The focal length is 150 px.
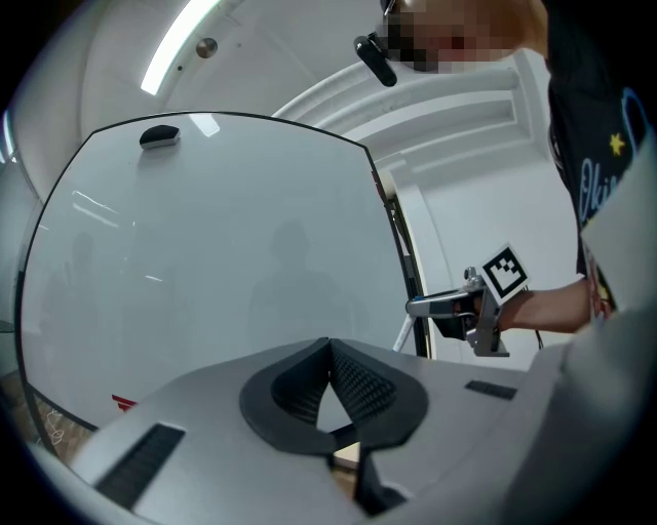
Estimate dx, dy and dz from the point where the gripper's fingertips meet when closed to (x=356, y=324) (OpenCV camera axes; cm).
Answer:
(5.5, 8.3, 21.1)

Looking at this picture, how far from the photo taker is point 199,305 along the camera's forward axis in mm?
213

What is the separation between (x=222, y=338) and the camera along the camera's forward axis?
0.701ft

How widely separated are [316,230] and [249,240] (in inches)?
5.75

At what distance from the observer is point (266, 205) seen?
0.315m

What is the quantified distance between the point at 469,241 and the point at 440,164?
18.60 inches

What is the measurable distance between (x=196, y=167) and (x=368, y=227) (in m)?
0.466

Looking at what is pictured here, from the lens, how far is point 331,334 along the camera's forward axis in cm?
29.1

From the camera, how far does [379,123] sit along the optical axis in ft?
2.294

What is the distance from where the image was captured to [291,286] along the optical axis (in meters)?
0.289

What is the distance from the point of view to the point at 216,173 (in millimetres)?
284

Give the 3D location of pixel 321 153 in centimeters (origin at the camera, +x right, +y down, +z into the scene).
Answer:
(-1.9, -35.5, 44.3)

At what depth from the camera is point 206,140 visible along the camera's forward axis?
0.958 feet

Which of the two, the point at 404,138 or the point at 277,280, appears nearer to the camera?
the point at 277,280

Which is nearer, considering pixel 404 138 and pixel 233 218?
pixel 233 218

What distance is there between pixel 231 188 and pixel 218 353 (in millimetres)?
329

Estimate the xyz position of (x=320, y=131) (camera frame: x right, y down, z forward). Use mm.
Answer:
(-26, -497, 485)

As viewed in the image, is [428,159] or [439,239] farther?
[428,159]

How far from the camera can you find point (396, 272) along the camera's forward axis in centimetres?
41.2

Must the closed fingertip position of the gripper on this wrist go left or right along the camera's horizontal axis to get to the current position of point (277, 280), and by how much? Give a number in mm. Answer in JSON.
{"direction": "left", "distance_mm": 102}

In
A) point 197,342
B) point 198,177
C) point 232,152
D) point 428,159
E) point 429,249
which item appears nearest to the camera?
point 197,342

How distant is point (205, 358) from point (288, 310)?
0.169m

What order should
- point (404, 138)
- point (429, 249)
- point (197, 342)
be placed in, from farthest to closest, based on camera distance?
point (404, 138)
point (429, 249)
point (197, 342)

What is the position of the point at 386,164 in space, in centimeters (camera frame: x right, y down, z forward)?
(35.1, -58.5, 80.3)

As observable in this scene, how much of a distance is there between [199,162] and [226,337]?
1.306ft

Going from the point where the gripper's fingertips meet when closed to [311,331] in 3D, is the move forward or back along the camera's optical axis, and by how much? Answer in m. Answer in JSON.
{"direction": "forward", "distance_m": 0.169}

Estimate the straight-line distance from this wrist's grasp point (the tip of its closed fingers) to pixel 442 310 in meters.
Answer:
0.188
